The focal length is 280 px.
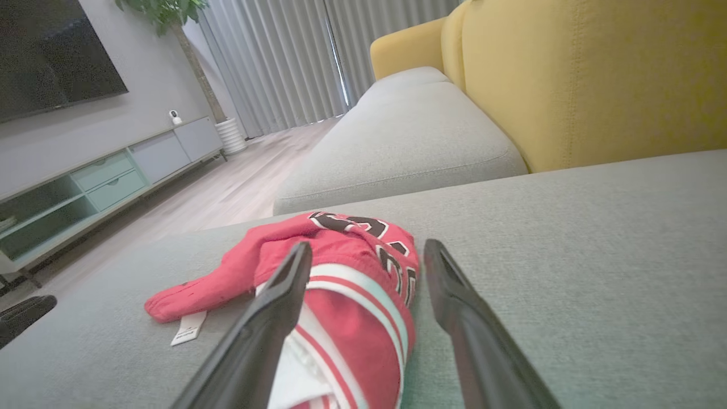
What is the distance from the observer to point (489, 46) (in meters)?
0.762

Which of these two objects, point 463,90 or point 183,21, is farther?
point 183,21

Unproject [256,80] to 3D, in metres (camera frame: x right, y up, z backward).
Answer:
(-1.394, 1.910, -3.609)

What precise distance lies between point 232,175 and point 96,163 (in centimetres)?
88.6

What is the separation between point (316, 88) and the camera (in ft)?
11.612

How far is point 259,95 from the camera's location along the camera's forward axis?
3.695 metres

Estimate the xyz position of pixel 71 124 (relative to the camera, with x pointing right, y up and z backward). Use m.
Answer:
(-2.170, 0.770, -1.973)

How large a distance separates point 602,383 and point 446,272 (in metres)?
0.123

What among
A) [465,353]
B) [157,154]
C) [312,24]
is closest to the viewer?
[465,353]

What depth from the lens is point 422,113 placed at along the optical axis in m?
0.820

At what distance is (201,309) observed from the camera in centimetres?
25.9

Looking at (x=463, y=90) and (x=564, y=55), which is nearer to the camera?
(x=564, y=55)

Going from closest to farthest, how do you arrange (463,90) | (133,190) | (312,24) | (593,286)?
(593,286) → (463,90) → (133,190) → (312,24)

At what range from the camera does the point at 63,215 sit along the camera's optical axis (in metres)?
1.701

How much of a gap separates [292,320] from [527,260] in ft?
0.644

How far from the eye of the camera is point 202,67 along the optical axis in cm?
322.9

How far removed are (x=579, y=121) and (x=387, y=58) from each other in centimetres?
244.0

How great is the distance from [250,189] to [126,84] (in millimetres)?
1728

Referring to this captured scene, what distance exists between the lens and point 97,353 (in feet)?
0.878

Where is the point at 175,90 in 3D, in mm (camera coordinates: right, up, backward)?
(-1982, 1454, -2894)

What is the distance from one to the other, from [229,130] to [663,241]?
11.957 feet

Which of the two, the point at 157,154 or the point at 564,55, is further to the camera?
the point at 157,154

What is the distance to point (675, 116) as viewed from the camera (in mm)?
366
